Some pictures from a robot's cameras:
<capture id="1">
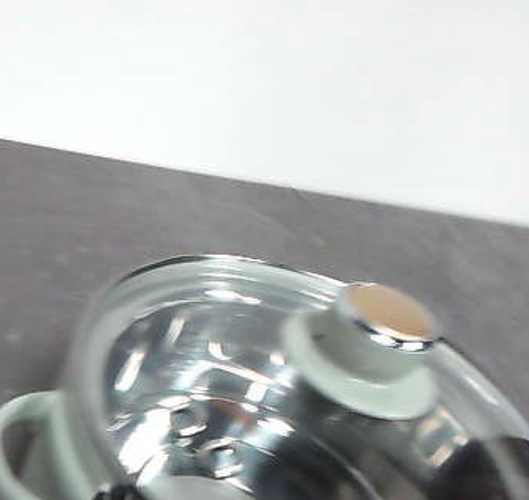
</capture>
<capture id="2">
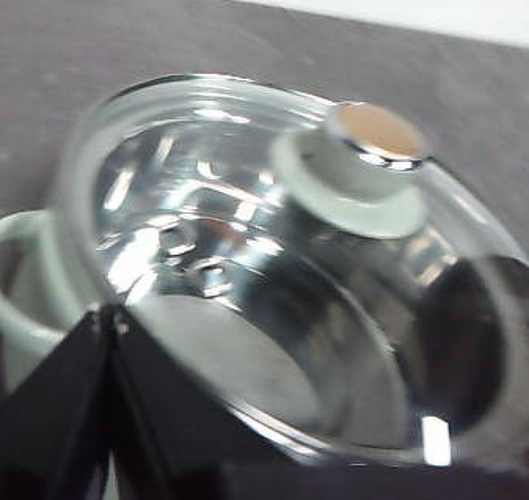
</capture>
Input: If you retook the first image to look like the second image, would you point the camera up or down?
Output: Down
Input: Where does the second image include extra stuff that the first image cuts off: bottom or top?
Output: Bottom
